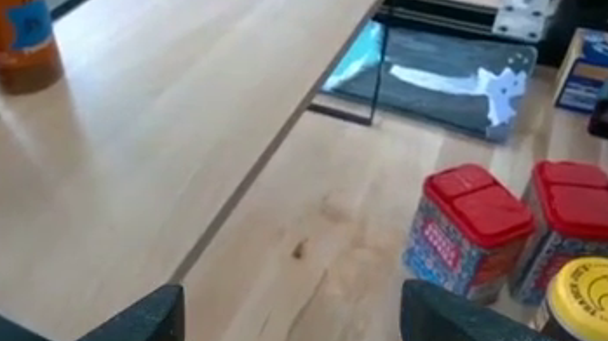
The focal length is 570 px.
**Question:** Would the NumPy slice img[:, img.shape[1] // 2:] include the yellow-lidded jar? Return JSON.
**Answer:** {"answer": "yes"}

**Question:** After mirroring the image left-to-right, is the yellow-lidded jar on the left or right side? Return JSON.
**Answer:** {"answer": "left"}

